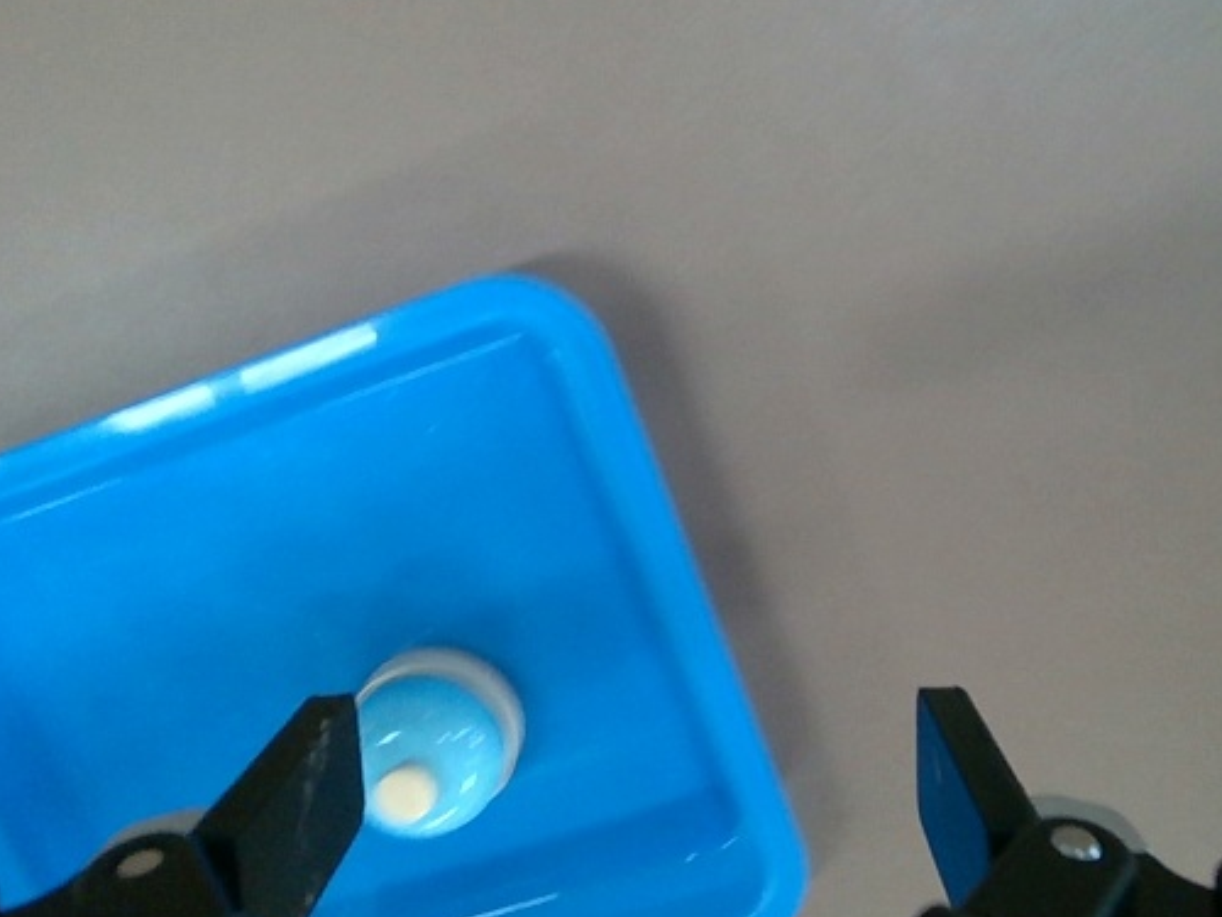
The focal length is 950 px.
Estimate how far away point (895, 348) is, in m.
0.33
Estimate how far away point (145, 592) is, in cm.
35.1
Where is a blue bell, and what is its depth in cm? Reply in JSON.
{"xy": [433, 747], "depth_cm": 32.4}
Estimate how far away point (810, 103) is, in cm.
31.0
